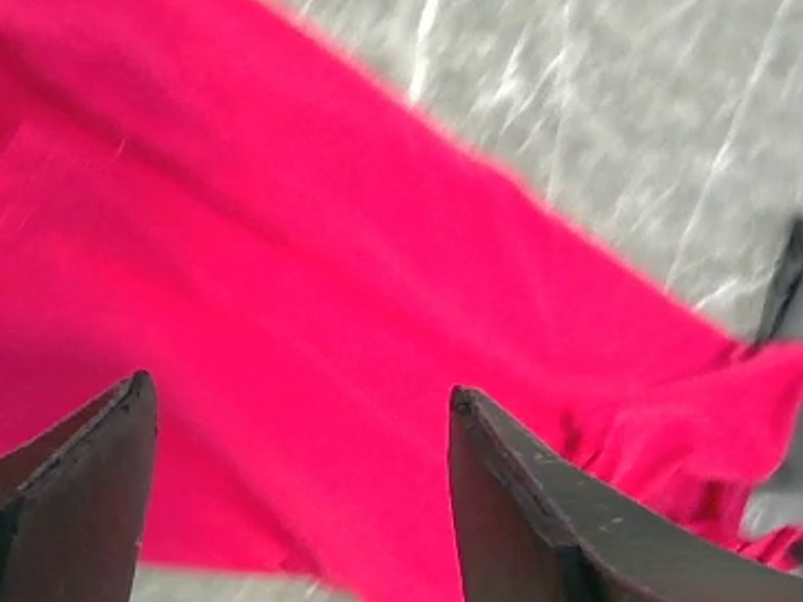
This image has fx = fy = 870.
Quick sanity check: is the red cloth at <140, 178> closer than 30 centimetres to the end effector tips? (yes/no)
Yes.
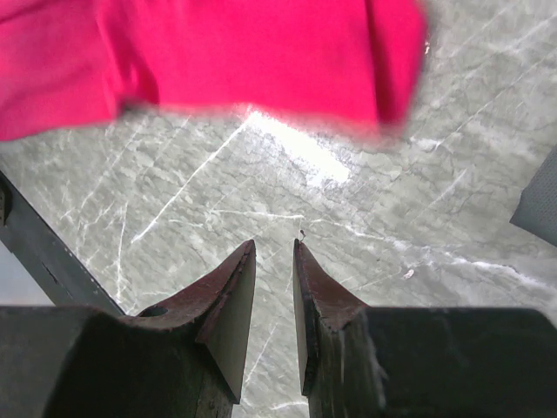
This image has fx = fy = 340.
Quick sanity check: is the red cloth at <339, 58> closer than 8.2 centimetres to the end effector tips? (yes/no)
No.
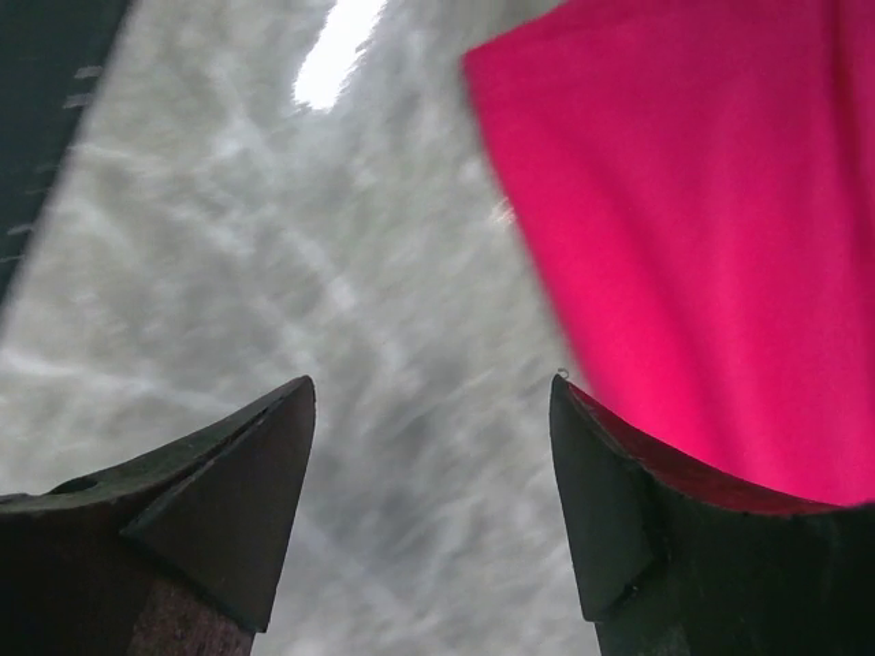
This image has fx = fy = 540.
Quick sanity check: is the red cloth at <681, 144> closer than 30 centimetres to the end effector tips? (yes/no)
Yes.
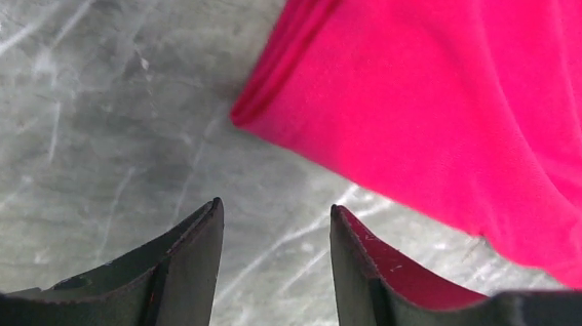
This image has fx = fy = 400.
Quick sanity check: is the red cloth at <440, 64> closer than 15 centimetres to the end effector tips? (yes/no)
Yes.
